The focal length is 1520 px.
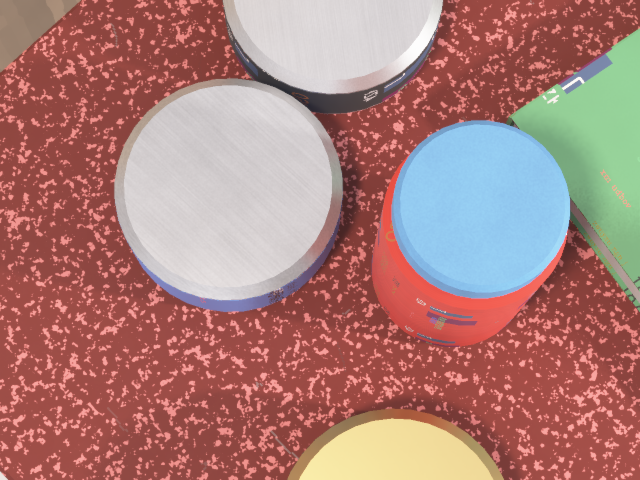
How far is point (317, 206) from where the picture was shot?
1.832ft

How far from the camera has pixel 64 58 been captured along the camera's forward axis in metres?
0.61

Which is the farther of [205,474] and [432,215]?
[205,474]

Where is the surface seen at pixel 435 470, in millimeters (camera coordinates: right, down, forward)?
(41, 82, 539)

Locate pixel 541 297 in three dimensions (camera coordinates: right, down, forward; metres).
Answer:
(0.086, 0.022, 0.588)

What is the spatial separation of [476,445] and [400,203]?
4.38 inches

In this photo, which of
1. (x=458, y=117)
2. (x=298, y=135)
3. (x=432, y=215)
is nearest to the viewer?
(x=432, y=215)

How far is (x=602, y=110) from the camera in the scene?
584mm

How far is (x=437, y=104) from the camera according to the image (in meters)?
0.60

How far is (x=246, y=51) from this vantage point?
1.884ft

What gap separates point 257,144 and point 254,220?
2.9 cm

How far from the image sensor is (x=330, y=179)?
561 millimetres

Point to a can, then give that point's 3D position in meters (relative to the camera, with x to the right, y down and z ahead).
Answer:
[229, 194], at (-0.033, -0.017, 0.559)

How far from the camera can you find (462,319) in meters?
0.51

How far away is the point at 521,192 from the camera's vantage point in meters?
0.48

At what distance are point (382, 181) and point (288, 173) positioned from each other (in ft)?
0.17

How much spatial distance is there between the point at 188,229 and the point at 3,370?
94 mm

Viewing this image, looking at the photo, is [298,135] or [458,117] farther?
[458,117]
